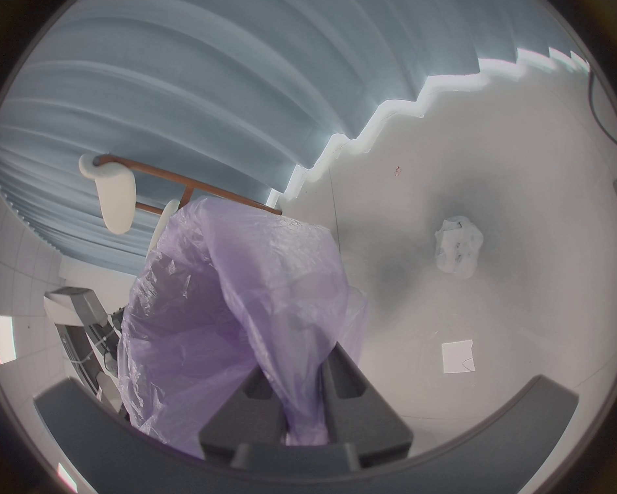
* **true distance the point at (x=368, y=105) to the point at (x=303, y=104):** 0.208 metres
* **greater camera distance (the point at (x=368, y=105), the point at (x=424, y=346)):** The point at (x=368, y=105)
* **Euclidean distance the point at (x=443, y=319) to the point at (x=377, y=161):** 0.437 metres
* **straight-line distance the point at (x=435, y=246) to the point at (x=446, y=233):** 0.107 metres
* **camera-to-point at (x=377, y=161) distance:** 0.447 metres
* **nearer item, the point at (x=443, y=319) vs the point at (x=435, y=246):** The point at (x=443, y=319)
* **depth to the point at (x=303, y=104):** 0.435 metres
* **the point at (x=446, y=233) distance from lens:** 0.206 metres
